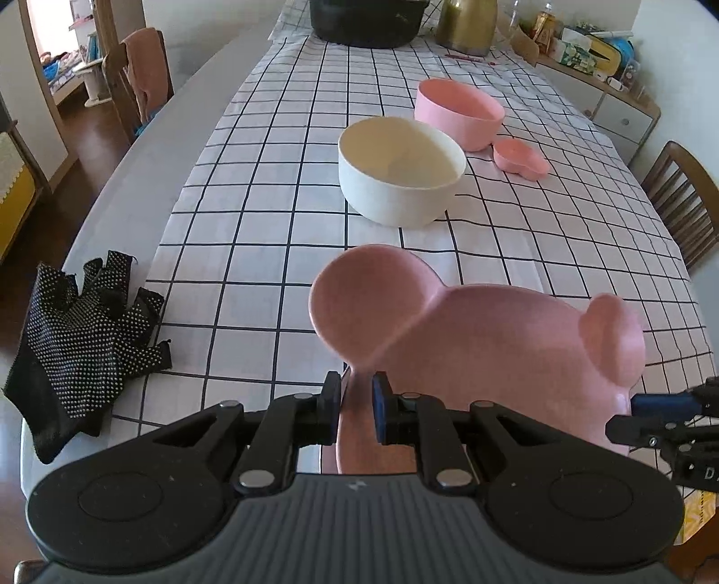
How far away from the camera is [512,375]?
0.180 m

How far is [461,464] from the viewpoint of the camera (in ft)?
0.203

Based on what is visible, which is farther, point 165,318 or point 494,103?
point 494,103

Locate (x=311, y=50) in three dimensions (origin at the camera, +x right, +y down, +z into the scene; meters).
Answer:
(-0.090, -0.496, 0.532)

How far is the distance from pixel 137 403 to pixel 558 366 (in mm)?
283

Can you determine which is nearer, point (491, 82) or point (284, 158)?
point (284, 158)

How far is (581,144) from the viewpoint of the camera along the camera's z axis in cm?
44.4

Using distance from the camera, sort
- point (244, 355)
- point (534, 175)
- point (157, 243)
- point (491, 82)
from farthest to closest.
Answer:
point (491, 82), point (534, 175), point (157, 243), point (244, 355)

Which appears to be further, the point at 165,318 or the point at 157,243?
the point at 157,243

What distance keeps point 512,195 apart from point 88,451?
1.530ft

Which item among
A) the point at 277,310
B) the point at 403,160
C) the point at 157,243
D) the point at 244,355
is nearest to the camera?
the point at 244,355

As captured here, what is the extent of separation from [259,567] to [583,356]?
0.220 m

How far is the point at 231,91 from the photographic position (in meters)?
0.421

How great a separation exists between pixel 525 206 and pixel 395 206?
17.4 centimetres

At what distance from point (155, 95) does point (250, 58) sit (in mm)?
609

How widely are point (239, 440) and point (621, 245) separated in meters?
0.446

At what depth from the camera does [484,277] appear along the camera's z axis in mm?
271

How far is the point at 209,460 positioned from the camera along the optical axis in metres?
0.061

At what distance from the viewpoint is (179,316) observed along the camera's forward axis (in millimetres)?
230

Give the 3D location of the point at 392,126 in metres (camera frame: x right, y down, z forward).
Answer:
(0.034, -0.166, 0.294)

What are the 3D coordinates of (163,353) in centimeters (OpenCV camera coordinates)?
(-13.3, 3.7, 20.3)

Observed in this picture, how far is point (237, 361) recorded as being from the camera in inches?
8.57

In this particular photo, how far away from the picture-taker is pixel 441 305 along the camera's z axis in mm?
180
